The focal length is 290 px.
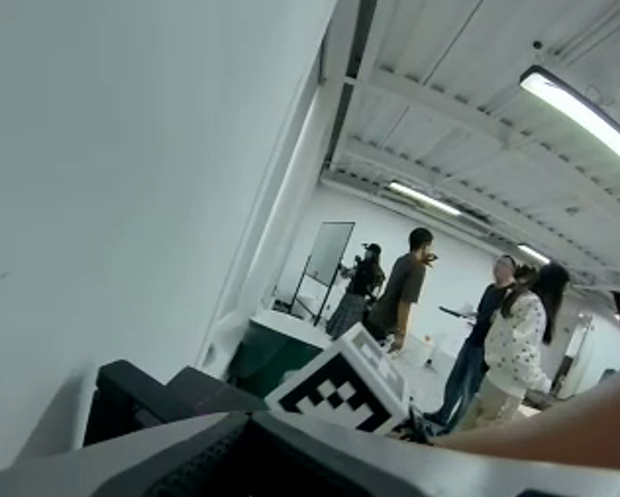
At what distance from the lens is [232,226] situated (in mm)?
629

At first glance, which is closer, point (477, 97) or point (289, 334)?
point (289, 334)

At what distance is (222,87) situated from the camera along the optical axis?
376mm

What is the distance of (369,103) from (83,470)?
3623mm

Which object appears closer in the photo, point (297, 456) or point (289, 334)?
point (297, 456)

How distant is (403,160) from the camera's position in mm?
4080

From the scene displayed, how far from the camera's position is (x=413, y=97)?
2.69 metres

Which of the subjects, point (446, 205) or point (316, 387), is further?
point (446, 205)

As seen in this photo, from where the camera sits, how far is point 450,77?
2.47m

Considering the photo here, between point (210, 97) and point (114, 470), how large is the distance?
0.40 m

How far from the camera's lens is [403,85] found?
2685 mm

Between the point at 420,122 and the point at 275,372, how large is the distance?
9.933 ft

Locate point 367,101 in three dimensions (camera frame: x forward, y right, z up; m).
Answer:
(3.153, 0.672, 1.611)

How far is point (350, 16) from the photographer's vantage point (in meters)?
1.80

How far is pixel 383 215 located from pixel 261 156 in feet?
13.48

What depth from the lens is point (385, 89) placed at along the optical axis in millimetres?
2679

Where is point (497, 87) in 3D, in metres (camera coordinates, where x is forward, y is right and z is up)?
(2.343, 1.688, 1.406)

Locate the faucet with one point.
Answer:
(134, 403)
